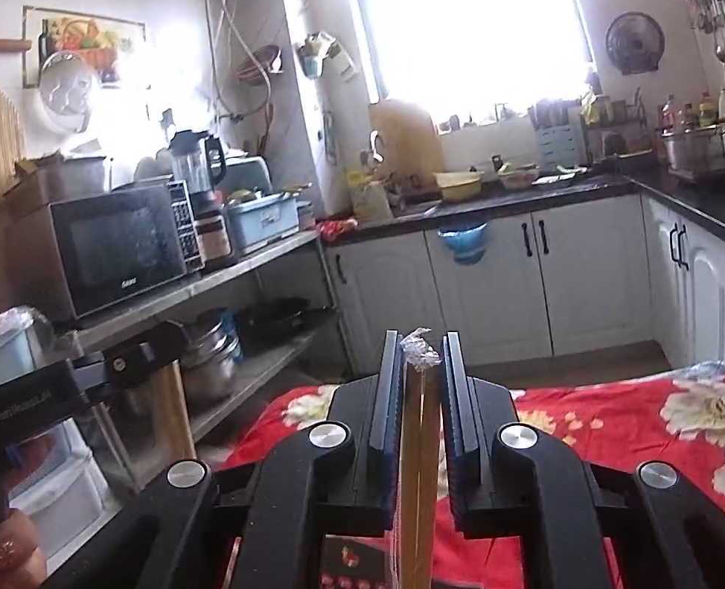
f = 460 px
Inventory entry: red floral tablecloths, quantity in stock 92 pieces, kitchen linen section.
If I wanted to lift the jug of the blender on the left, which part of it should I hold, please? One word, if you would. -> Handle
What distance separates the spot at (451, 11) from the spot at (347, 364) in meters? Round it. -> 1.8
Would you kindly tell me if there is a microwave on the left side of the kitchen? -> Yes, there is.
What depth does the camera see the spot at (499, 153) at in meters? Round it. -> 2.0
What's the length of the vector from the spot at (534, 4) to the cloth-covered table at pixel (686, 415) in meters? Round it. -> 2.1
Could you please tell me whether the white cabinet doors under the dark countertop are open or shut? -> The white cabinet doors are shut.
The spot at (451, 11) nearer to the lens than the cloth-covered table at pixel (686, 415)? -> no
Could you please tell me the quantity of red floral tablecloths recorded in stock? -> 92 pieces
